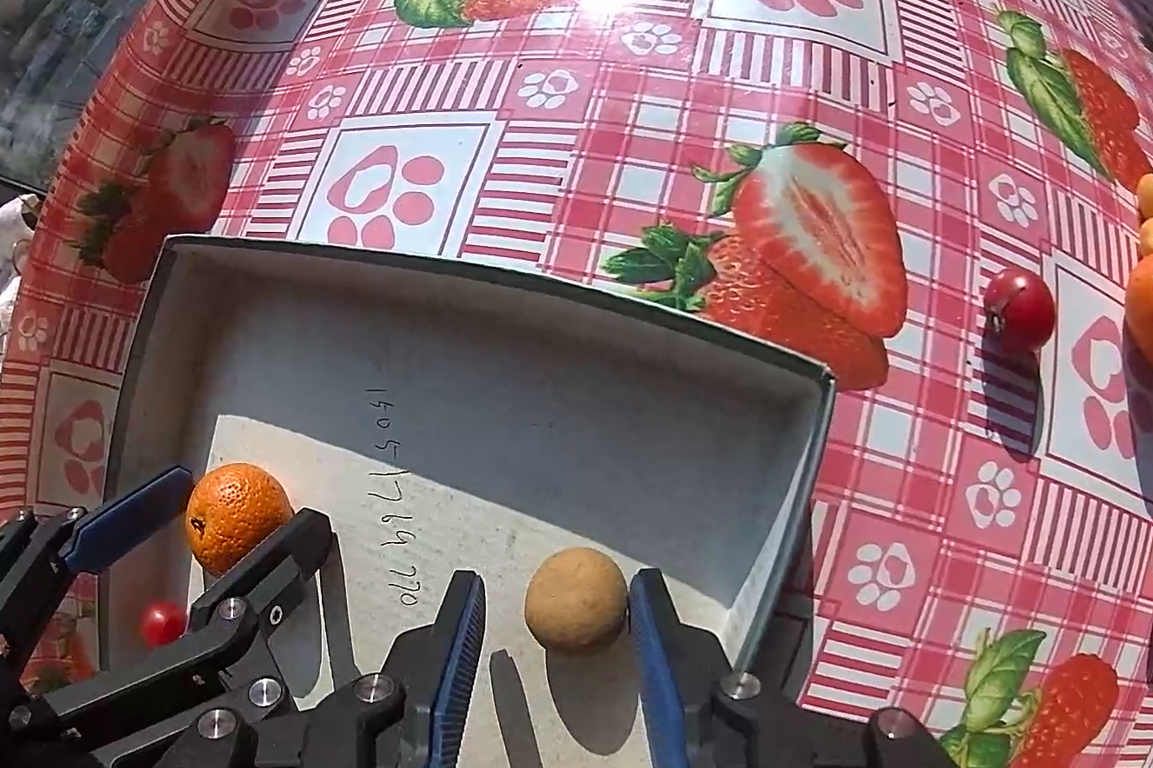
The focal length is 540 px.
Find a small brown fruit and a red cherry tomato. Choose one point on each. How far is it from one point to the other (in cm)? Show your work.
Small brown fruit: pixel (574, 602), depth: about 11.1 cm
Red cherry tomato: pixel (163, 618), depth: about 15.8 cm
Difference in the image plane: about 15.7 cm
Depth difference = 15.8 - 11.1 = 4.7 cm
Straight-line distance = sqrt(difference in the image plane^2 + depth difference^2) = sqrt(15.7^2 + 4.7^2) = 16.4 cm
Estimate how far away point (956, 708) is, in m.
0.107
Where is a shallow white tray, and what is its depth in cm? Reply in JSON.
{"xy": [545, 418], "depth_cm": 13.5}
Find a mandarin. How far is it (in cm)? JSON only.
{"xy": [241, 504], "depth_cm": 13.7}
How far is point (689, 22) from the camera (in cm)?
13.4
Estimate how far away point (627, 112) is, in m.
0.138
